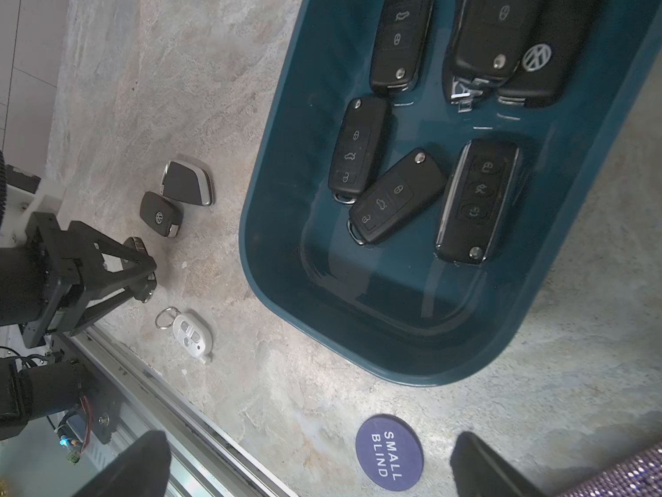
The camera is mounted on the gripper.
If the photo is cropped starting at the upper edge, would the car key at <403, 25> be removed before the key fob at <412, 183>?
Yes.

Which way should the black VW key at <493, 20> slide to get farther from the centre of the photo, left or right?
Right.

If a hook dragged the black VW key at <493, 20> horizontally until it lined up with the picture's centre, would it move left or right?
Left.

